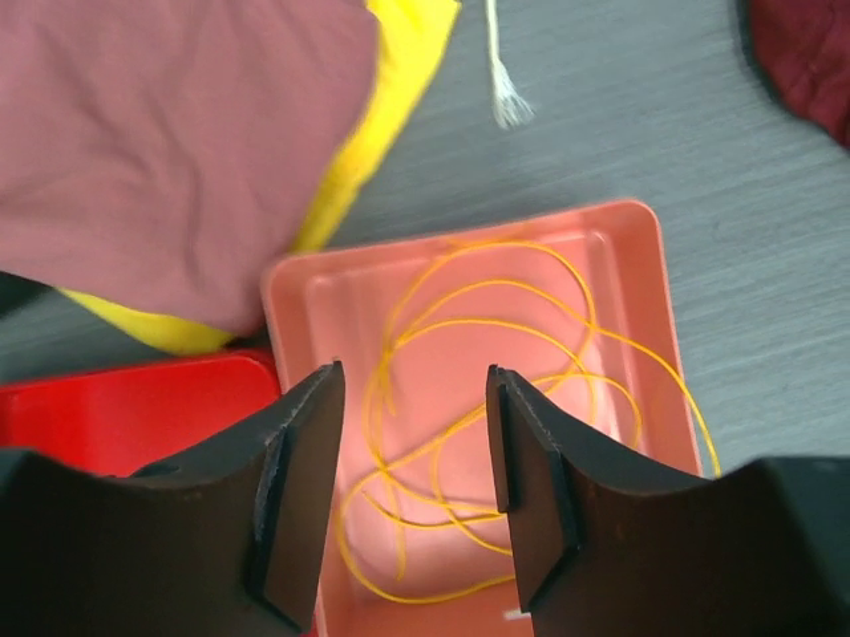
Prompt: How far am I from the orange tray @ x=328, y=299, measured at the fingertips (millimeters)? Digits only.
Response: 156

